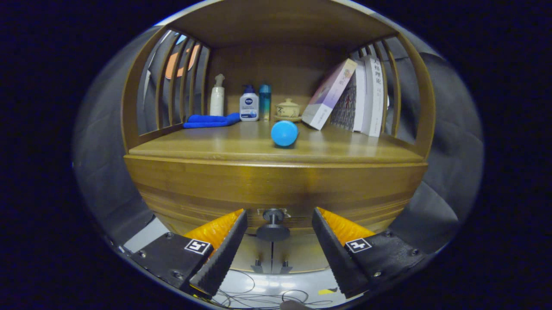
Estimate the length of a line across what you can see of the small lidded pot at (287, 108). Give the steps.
Actual size: about 7.2 cm
Edges: (275, 109), (300, 110)
Size in the image = sqrt((300 - 275)^2 + (110 - 109)^2) = 25 px
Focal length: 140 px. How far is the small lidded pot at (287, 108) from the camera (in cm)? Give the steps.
Distance = focal length * actual size / size in the image = 140 * 7.2 / 25 = 40.3 cm
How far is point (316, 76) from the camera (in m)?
0.39
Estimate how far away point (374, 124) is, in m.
0.27
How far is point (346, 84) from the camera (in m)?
0.25
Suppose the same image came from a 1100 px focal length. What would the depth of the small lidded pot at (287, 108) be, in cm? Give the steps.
Distance = focal length * actual size / size in the image = 1100 * 7.2 / 25 = 316.8 cm
